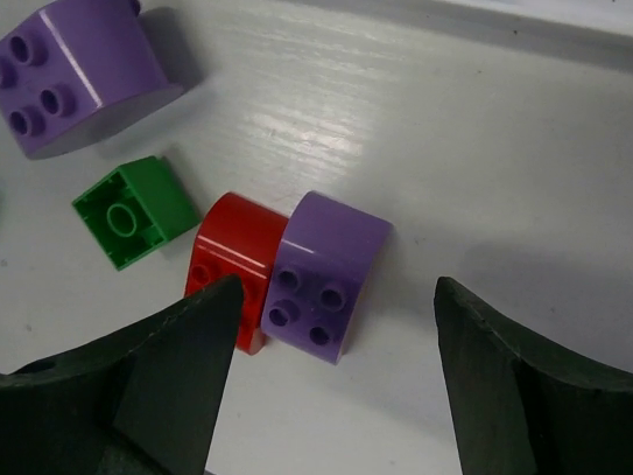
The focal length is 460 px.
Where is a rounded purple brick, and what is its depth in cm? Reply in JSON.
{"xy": [70, 69], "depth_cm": 13.3}
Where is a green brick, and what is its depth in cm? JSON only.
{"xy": [134, 210], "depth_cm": 16.7}
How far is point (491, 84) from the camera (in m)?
0.136
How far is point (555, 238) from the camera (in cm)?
14.7
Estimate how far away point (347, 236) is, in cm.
15.8
